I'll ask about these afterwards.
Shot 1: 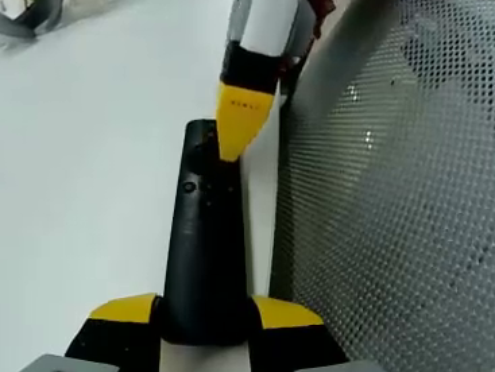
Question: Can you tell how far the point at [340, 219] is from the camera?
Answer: around 15.2 centimetres

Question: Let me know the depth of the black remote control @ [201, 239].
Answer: around 12.9 centimetres

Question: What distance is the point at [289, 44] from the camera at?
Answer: around 11.7 centimetres

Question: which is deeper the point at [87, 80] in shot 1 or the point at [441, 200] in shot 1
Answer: the point at [87, 80] in shot 1

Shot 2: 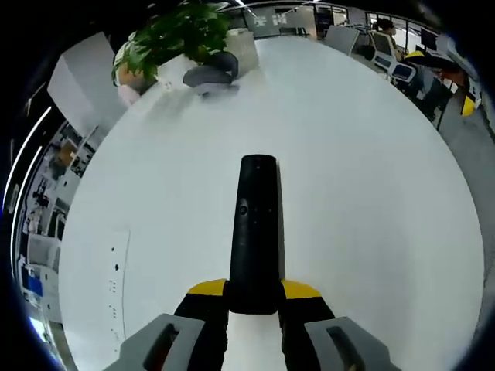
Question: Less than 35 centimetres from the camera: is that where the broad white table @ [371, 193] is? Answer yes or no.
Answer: yes

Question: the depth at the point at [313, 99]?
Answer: around 23.7 centimetres

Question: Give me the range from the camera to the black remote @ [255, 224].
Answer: around 12.7 centimetres

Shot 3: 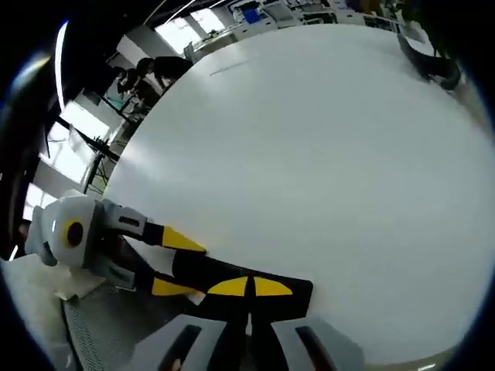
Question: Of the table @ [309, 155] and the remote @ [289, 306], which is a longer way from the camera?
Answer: the table

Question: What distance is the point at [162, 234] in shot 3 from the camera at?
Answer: around 14.5 centimetres

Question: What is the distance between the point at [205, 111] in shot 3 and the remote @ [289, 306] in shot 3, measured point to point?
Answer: around 37.0 centimetres

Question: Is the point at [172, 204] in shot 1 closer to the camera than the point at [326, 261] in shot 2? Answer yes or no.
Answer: no

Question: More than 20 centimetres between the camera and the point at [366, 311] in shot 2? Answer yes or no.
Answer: no

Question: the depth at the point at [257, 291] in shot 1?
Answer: around 12.6 centimetres

